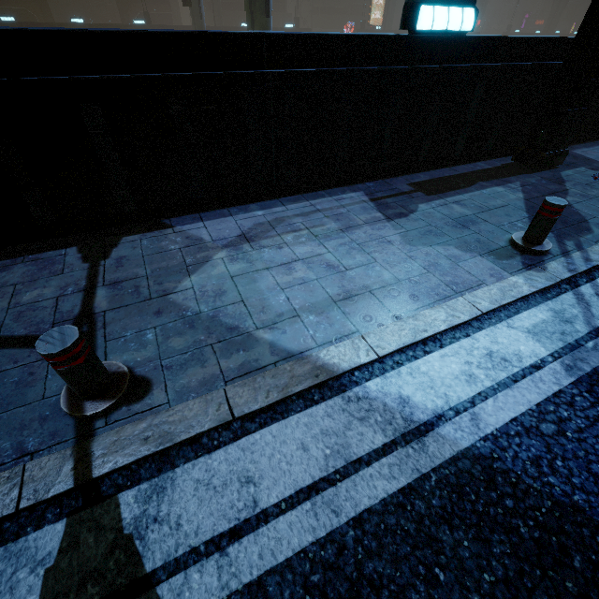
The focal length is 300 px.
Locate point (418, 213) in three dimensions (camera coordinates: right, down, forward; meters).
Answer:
(1.80, -1.29, 4.52)

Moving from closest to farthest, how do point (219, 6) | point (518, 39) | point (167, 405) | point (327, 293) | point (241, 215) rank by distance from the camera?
point (167, 405) < point (327, 293) < point (241, 215) < point (518, 39) < point (219, 6)

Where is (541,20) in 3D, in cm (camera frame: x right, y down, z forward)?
(5948, -6868, 7362)

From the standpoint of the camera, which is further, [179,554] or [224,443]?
[224,443]

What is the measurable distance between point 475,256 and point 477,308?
3.34 ft

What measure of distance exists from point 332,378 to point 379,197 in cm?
363

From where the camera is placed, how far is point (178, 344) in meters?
2.60

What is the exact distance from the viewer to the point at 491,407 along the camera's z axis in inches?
87.0

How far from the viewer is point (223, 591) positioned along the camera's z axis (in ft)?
4.83

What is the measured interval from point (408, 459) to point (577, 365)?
5.86ft

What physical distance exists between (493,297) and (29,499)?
3.99 meters

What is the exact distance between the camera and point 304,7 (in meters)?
50.0

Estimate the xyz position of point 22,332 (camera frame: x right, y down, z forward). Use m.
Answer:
(-2.46, 0.30, 2.67)

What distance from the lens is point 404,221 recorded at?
4.34 m

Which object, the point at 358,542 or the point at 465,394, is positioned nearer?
the point at 358,542

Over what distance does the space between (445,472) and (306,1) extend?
225 feet

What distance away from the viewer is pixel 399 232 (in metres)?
4.09

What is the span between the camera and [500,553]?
1.59 m

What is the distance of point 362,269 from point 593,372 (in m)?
2.18

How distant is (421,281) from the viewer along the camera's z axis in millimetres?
3311

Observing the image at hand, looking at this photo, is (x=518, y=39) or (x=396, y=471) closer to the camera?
(x=396, y=471)

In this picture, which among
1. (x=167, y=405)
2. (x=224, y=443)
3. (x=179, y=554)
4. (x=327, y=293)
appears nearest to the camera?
(x=179, y=554)

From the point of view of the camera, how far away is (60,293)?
3.06 metres
